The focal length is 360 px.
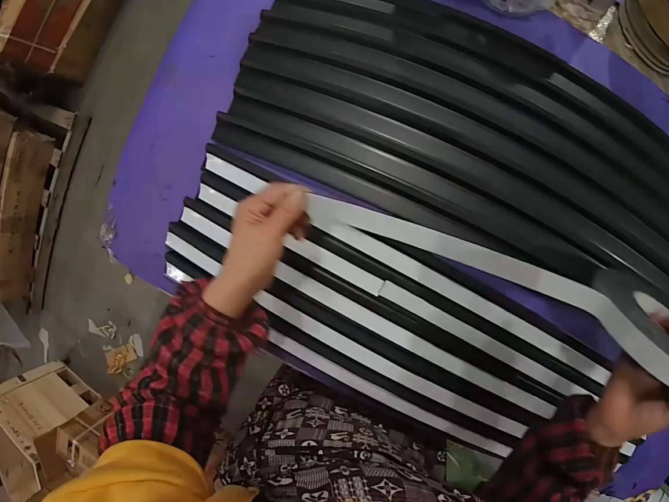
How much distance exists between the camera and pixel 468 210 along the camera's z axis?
37.5 centimetres

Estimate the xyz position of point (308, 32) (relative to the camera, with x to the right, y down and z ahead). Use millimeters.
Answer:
(-29, -283, 400)

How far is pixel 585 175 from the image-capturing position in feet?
1.122

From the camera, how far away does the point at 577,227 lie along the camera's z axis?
0.347 m

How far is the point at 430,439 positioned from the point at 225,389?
1.247 ft

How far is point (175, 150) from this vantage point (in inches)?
17.57

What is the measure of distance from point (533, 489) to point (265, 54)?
0.579 metres

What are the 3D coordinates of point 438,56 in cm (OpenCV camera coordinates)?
(12.7, -23.1, 36.9)

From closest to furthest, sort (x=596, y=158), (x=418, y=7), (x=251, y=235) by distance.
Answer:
(x=251, y=235) → (x=596, y=158) → (x=418, y=7)

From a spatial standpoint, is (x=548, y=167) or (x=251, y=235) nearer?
(x=251, y=235)

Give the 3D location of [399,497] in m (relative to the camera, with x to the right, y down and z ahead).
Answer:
(0.047, 0.168, 0.200)

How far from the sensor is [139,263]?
476mm

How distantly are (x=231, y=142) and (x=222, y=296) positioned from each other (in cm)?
22.5

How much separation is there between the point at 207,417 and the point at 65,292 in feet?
5.485

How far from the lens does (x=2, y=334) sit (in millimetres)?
1230

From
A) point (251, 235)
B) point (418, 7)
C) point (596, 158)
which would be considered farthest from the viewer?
point (418, 7)

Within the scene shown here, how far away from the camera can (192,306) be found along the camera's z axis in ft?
0.992

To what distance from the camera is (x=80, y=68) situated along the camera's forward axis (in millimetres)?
1264

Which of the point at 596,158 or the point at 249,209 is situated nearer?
the point at 249,209

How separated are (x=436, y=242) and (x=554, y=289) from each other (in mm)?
112

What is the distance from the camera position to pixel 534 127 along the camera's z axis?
0.350 metres

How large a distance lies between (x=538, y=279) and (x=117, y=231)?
554mm

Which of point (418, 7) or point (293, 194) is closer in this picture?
point (293, 194)
